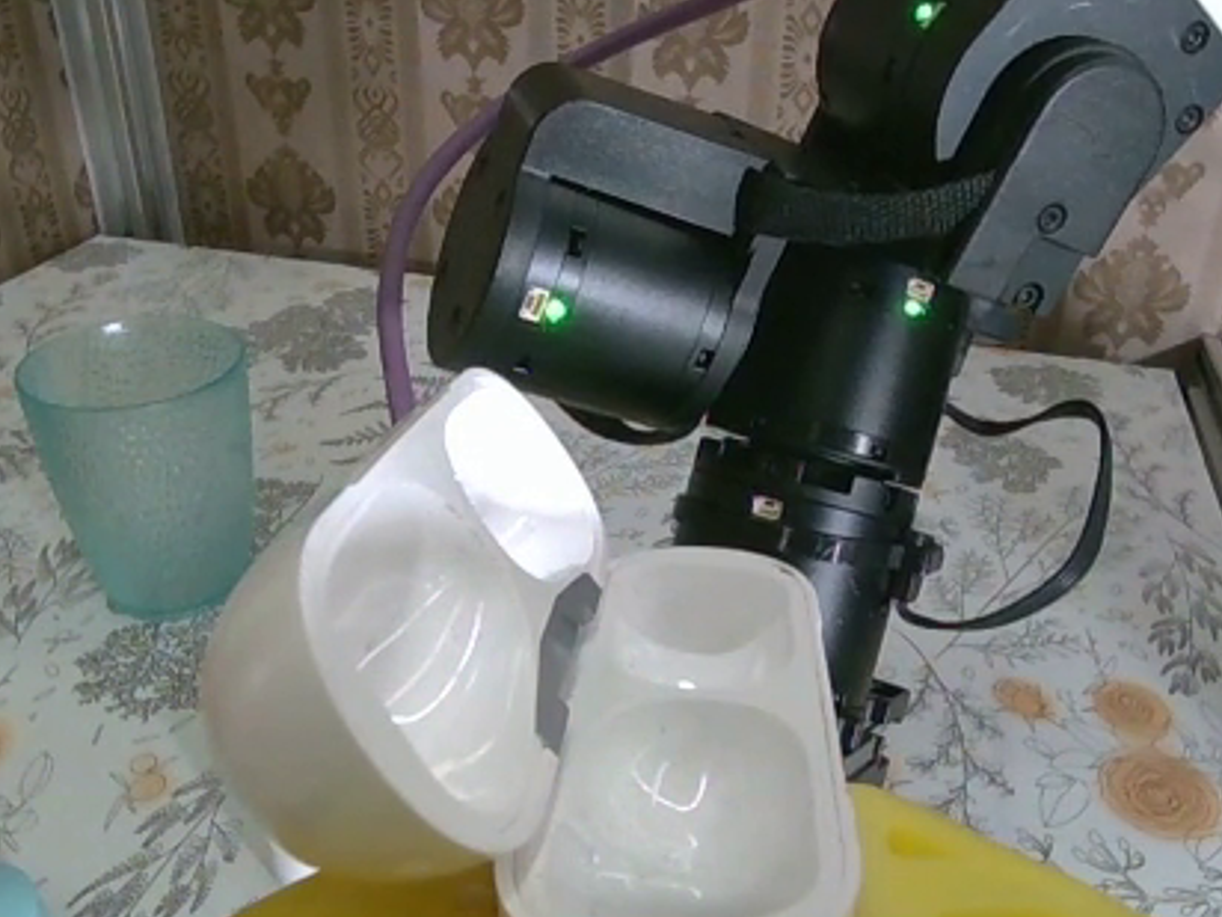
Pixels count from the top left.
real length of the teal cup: 11.2 centimeters.
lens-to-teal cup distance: 41.0 centimeters.
